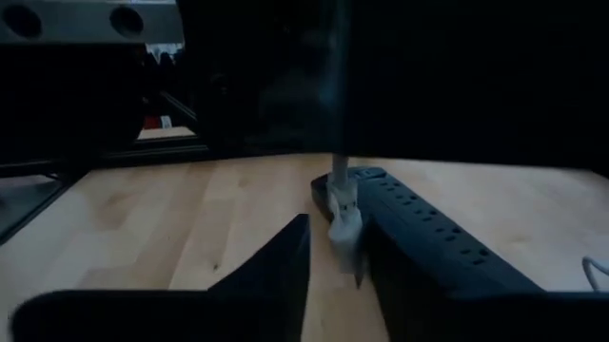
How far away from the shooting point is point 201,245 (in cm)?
32.6

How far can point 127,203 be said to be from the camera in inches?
16.05

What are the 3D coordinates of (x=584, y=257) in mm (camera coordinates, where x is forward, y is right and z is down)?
(281, 253, 78)

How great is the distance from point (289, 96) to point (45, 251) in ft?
1.289

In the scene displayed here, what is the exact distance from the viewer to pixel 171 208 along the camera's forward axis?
15.47 inches

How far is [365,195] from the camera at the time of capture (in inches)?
13.42

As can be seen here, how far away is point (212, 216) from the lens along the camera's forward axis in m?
0.373

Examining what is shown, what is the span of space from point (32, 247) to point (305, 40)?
0.419m

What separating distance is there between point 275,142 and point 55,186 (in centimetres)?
52.7

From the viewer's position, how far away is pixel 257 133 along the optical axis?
78 mm

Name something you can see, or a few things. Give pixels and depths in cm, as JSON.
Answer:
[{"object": "black power strip", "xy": [429, 237], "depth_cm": 26.9}]

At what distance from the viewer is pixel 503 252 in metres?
0.293

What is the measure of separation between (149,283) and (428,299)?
0.288 metres

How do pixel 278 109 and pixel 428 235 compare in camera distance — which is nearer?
pixel 278 109

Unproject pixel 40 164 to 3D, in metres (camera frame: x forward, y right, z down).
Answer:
(0.492, -0.429, -0.013)

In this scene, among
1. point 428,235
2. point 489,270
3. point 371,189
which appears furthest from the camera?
point 371,189

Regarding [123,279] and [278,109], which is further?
[123,279]

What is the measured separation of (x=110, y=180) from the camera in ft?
1.550
